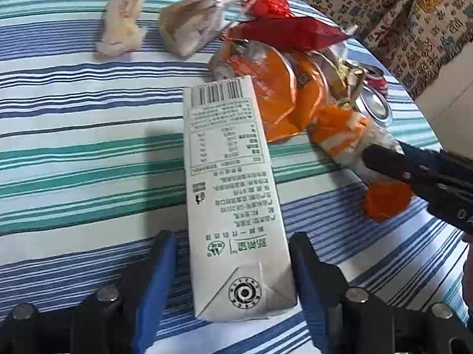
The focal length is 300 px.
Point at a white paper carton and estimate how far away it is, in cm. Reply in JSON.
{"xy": [240, 257], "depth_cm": 10.7}
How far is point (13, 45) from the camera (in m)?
0.167
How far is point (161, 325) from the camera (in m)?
0.115
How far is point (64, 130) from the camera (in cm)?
15.1
